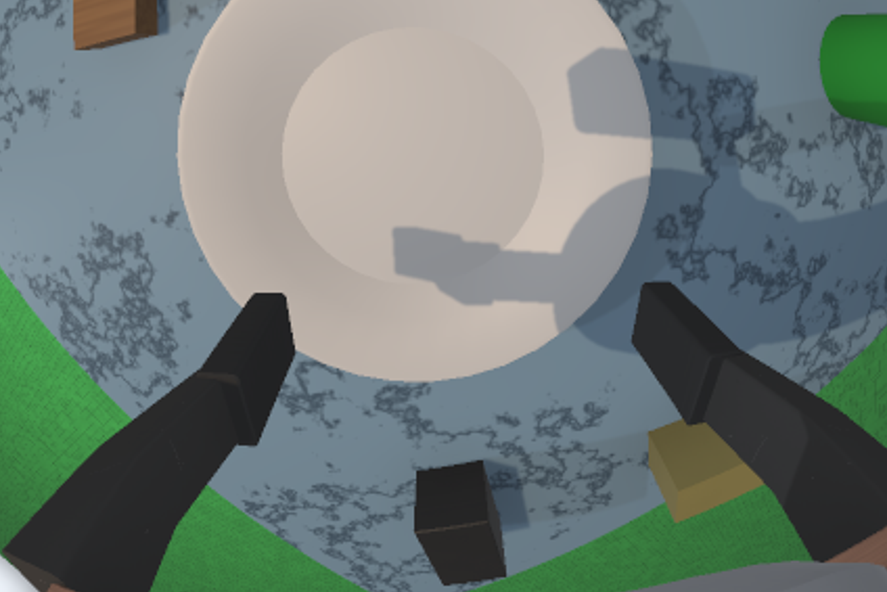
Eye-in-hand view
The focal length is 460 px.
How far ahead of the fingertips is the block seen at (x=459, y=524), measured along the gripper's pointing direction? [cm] 3.5 cm
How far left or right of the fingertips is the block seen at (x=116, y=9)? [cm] left by 13.8 cm
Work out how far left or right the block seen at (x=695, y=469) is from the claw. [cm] right by 13.1 cm
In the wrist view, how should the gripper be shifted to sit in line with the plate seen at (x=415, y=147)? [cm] left by 1.5 cm and up by 3.5 cm
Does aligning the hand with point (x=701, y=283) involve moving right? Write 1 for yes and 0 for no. 1
